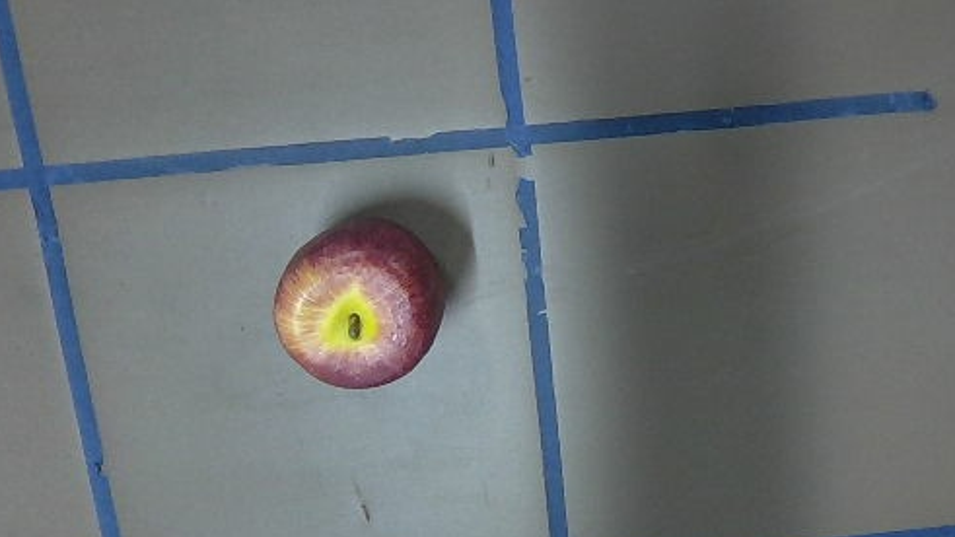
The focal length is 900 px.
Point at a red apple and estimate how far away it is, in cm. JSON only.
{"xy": [358, 296], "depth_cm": 39.4}
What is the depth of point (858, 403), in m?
0.478
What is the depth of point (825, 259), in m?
0.460
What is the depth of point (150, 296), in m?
0.459
